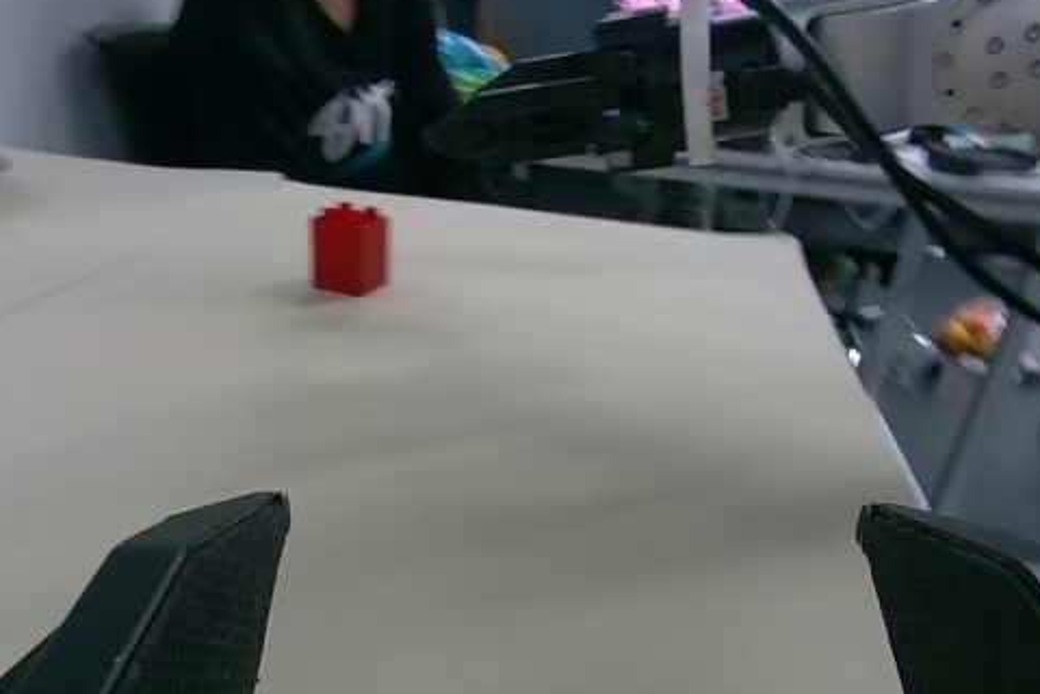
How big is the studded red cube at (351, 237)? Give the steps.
True span ~ 4.5 cm
Opposite edges: (351, 207), (351, 293)
Apparent span = 293 - 207 = 86 px
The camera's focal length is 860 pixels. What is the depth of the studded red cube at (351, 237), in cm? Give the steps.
Distance from the camera = focal length * true span / apparent span = 860 * 4.5 / 86 = 45.0 cm
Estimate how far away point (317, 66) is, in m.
0.911
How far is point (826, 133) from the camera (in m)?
0.306
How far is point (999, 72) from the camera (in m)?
0.287
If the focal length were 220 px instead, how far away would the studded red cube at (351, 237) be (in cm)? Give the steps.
Distance from the camera = focal length * true span / apparent span = 220 * 4.5 / 86 = 11.5 cm
